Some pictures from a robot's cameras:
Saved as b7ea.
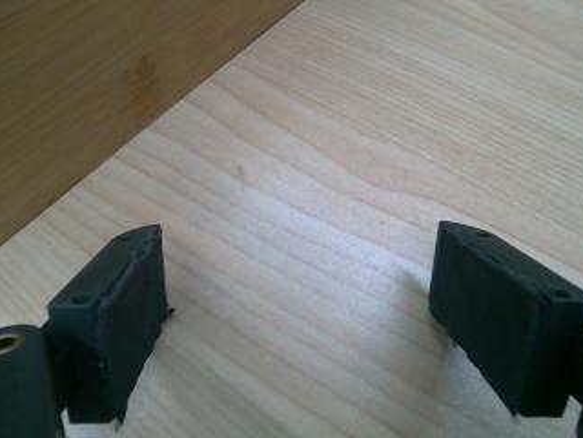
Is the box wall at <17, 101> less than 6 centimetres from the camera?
No.
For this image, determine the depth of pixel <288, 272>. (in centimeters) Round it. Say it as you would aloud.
Eleven centimetres.
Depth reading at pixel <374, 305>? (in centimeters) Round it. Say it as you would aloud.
Eleven centimetres.
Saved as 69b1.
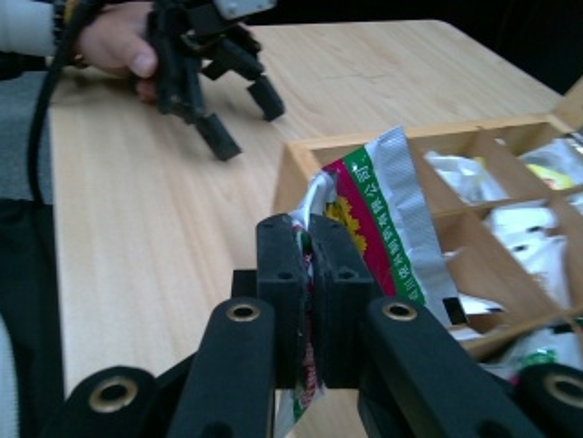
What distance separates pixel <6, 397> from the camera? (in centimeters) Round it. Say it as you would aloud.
Twenty centimetres.
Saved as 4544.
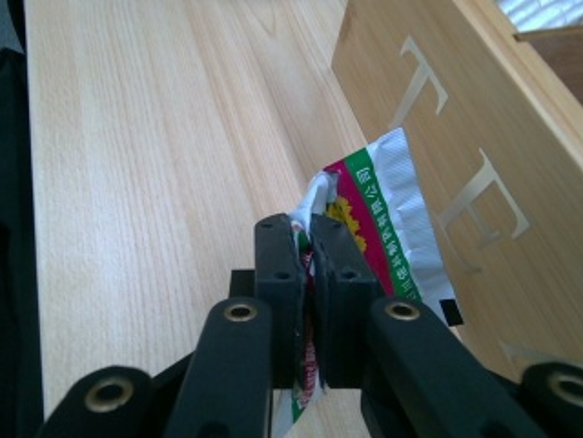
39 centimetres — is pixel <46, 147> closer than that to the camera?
Yes.
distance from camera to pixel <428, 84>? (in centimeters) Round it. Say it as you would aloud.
Fourteen centimetres.
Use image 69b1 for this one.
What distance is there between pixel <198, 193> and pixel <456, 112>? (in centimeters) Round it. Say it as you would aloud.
Thirty-two centimetres.
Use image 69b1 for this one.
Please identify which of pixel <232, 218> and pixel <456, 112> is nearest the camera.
Pixel <232, 218>.
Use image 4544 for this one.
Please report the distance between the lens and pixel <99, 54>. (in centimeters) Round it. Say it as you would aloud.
Nineteen centimetres.
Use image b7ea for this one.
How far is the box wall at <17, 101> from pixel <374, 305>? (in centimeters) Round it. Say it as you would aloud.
Ten centimetres.
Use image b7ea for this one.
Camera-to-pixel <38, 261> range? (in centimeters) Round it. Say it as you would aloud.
Eleven centimetres.
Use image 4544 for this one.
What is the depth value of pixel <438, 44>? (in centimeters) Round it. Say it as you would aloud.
Thirteen centimetres.
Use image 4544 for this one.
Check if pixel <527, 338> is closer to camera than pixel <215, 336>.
No.
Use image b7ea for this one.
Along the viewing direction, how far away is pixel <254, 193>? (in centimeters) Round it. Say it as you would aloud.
Twelve centimetres.
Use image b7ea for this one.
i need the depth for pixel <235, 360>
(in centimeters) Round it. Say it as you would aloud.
Ten centimetres.
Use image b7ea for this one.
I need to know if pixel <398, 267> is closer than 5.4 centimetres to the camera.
No.
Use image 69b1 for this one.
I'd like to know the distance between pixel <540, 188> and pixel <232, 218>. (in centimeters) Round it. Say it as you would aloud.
Twenty-one centimetres.
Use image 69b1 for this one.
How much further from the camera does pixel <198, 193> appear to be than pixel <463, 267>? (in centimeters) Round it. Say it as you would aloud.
Seven centimetres.
